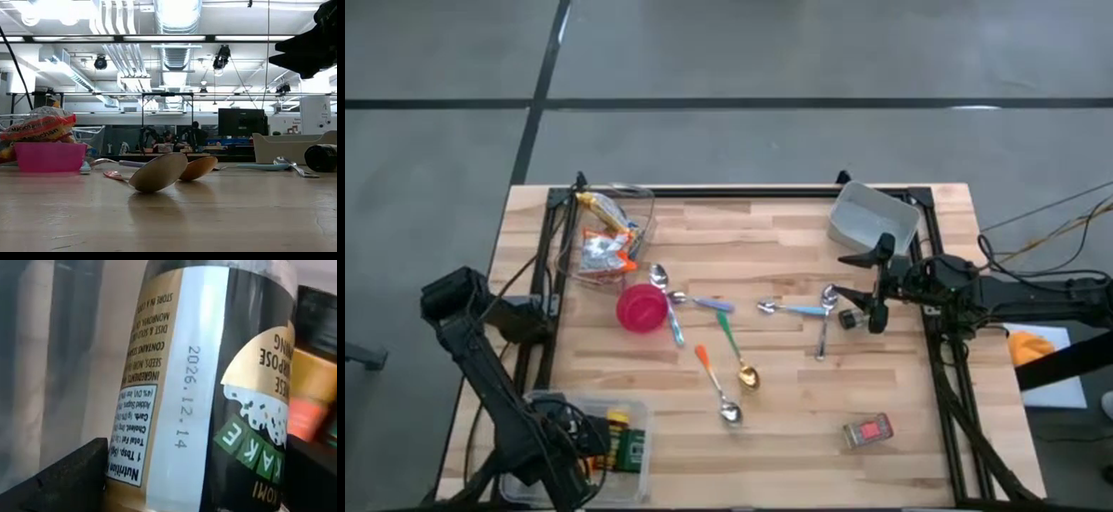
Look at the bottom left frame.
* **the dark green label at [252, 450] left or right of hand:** right
